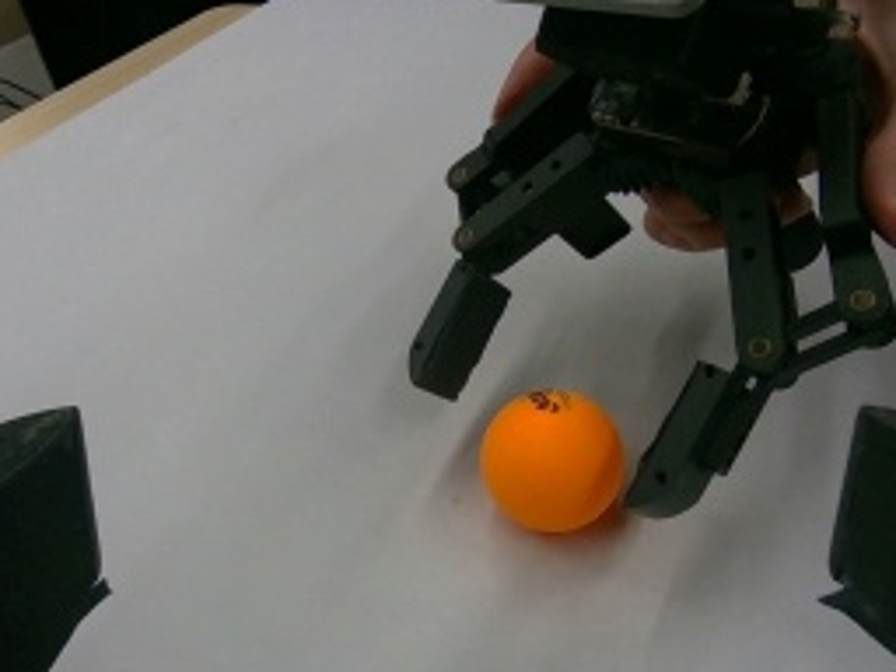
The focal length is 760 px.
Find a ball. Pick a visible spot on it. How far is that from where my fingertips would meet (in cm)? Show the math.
Where the fingertips would meet: at (471, 421), depth ≈ 11.2 cm
Ball: at (554, 463), depth ≈ 19.9 cm
Forward = object depth - fingertip depth = 19.9 - 11.2 = 8.7 cm
Right of the fingertips ≈ 3.0 cm
Down from the fingertips ≈ 1.6 cm
Total distance = sqrt(forward^2 + right^2 + down^2) = sqrt(8.7^2 + 3.0^2 + 1.6^2) = 9.3 cm
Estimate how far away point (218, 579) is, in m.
0.225
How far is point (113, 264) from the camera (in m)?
0.360
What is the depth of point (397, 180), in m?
0.398
